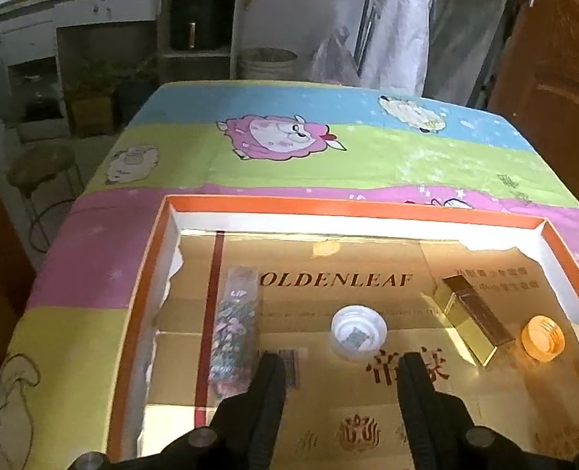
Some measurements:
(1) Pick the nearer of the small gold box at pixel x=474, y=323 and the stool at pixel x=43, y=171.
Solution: Should be the small gold box.
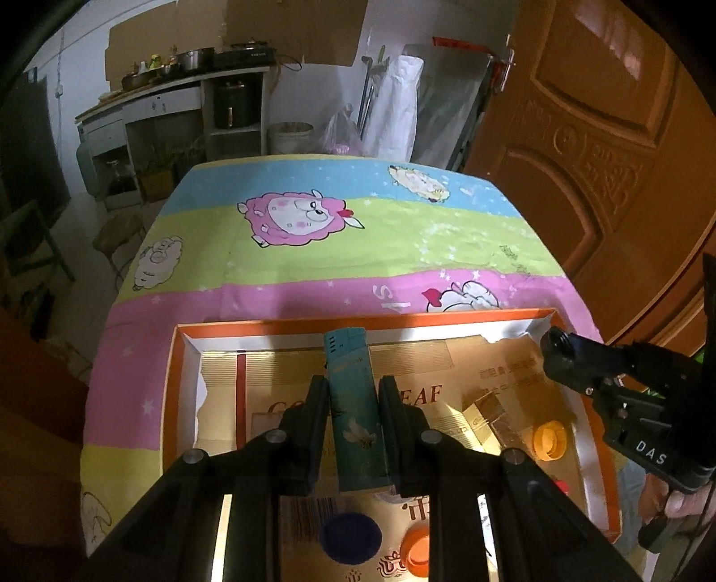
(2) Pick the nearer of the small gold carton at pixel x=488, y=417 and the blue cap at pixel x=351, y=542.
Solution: Should be the blue cap.
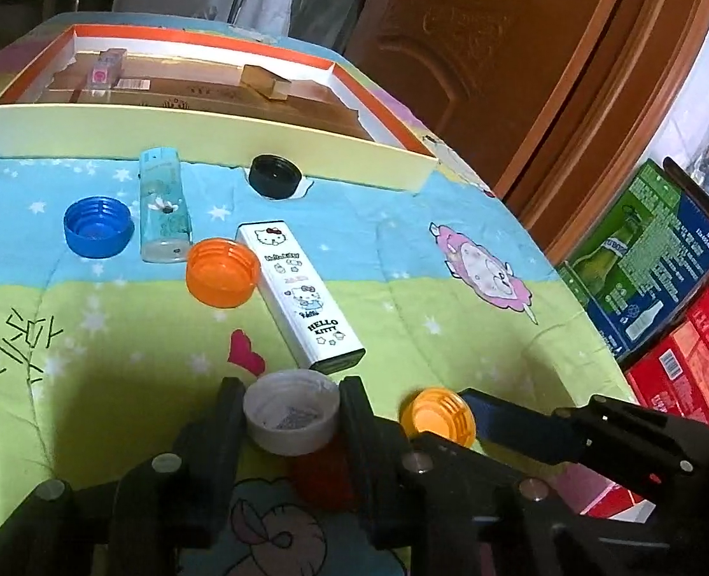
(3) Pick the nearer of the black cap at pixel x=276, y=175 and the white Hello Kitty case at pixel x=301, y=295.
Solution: Should be the white Hello Kitty case.
